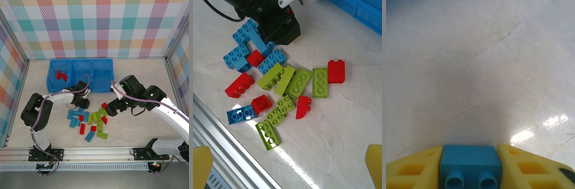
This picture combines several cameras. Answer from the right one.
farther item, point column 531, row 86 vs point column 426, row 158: Point column 531, row 86.
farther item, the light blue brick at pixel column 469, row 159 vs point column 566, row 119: Point column 566, row 119.
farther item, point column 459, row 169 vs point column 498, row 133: Point column 498, row 133.
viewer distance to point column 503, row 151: 8.1 cm.
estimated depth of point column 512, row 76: 9.4 cm.
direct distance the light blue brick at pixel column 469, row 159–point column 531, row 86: 5.6 cm.
